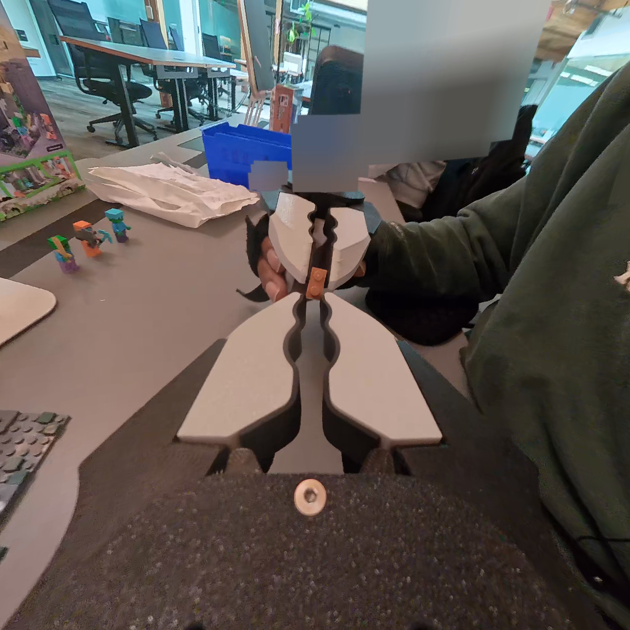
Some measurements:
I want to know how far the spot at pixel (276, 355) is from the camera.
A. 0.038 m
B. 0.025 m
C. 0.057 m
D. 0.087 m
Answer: D. 0.087 m
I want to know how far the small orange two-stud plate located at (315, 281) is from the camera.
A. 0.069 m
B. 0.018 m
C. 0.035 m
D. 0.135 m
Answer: D. 0.135 m
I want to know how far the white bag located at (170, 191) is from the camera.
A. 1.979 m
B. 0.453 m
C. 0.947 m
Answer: B. 0.453 m
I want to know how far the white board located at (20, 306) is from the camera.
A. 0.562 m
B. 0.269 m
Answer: B. 0.269 m
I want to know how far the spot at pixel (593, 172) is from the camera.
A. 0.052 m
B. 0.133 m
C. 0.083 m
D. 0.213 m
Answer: D. 0.213 m
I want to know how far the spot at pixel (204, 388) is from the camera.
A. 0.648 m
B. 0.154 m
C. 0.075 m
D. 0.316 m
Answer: C. 0.075 m
